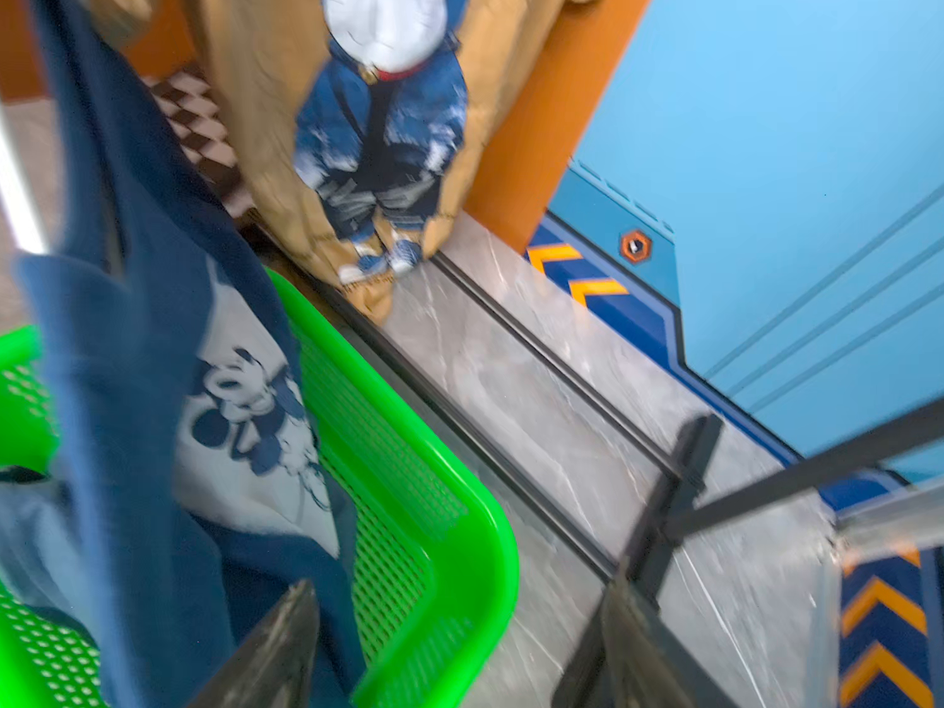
<question>Please tell me the depth of the green plastic basket at (493, 548) as seen from the camera.</question>
<answer>32.0 cm.</answer>
<question>Measure the sideways offset of the green plastic basket at (493, 548) from the jaws.</question>
<answer>Right: 2.2 cm.</answer>
